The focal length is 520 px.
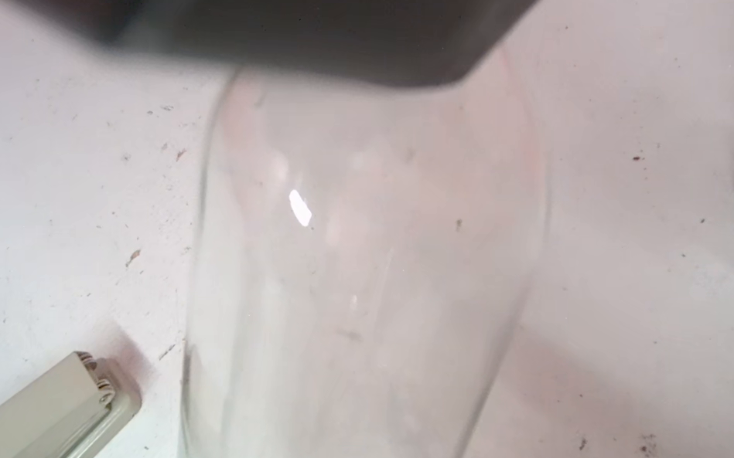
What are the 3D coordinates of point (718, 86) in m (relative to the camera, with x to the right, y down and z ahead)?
(0.169, -0.064, 0.287)

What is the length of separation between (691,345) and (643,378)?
24 mm

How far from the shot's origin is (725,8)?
12.09 inches

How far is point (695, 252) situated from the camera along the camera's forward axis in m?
0.251

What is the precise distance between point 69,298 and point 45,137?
11.2cm

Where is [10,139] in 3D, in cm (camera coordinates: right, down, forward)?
(-23.3, -5.5, 31.5)

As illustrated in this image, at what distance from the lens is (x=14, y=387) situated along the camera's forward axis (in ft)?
0.796

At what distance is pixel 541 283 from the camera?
0.818 ft

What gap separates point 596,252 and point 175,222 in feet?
0.692

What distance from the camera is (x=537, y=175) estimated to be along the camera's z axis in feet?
0.896

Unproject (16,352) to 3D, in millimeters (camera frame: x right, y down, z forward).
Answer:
(-187, 61, 251)

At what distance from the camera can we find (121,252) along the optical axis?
272 millimetres

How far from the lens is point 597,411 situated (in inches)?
8.81

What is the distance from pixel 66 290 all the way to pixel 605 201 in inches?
10.95

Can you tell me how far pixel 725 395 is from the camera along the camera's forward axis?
0.224m

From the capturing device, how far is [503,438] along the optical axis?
221 mm
